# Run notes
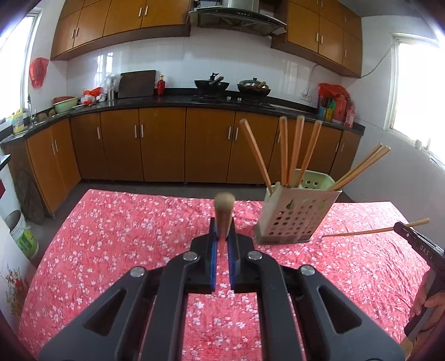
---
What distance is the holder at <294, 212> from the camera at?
Around 0.27 meters
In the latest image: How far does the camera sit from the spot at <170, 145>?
Around 1.31 meters
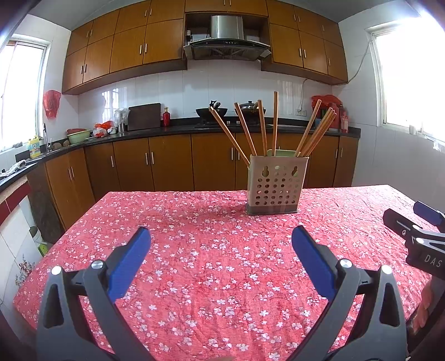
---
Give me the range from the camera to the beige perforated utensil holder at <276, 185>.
Around 0.37 meters
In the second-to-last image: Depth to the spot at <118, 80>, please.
Around 1.33 meters
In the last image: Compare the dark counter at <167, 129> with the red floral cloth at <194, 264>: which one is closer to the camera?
The red floral cloth
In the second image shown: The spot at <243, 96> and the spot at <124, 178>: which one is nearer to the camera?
The spot at <124, 178>
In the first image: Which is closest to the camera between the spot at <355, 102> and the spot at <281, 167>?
The spot at <281, 167>
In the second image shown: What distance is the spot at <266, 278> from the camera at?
Around 0.22 meters
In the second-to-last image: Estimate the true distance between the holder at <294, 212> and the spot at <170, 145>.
Around 1.22 meters
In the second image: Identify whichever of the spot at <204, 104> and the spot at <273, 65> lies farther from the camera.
The spot at <204, 104>
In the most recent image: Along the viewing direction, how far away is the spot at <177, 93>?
Around 1.74 meters
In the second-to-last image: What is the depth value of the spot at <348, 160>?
Around 1.60 meters
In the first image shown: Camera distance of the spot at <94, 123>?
Around 1.09 meters
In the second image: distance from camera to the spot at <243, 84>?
Around 1.77 meters
